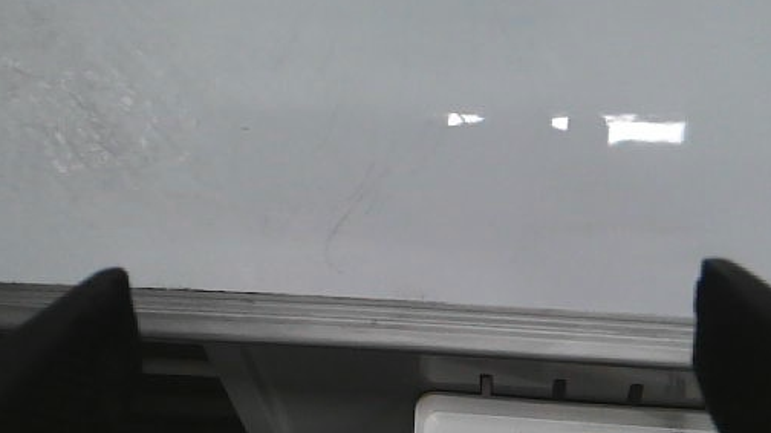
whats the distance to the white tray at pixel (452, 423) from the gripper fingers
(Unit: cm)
33.0 centimeters.
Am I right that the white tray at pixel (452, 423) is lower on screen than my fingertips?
Yes.
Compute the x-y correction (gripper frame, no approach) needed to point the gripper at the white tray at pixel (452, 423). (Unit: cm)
2.2 centimeters to the right and 23.6 centimeters down.
